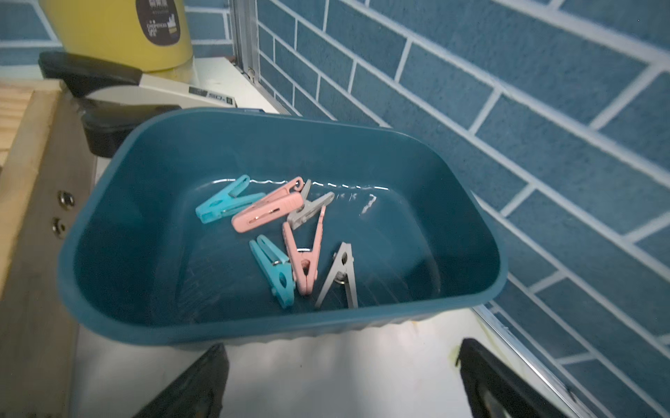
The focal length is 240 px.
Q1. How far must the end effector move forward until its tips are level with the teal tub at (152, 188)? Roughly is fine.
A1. 8 centimetres.

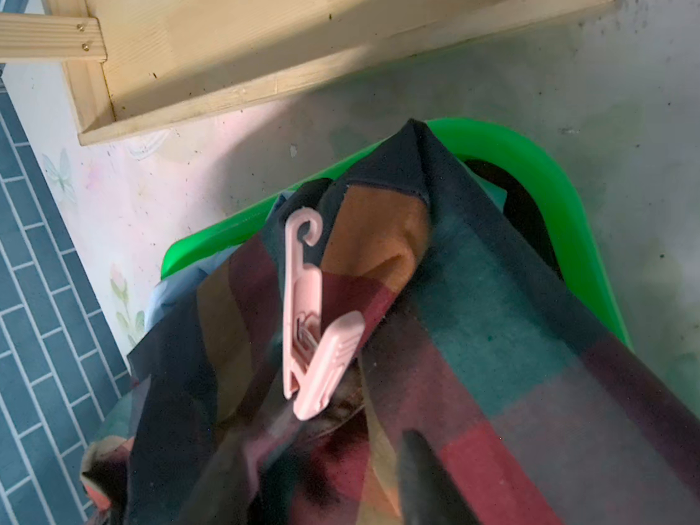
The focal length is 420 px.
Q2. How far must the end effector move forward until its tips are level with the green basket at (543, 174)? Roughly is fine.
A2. 12 centimetres.

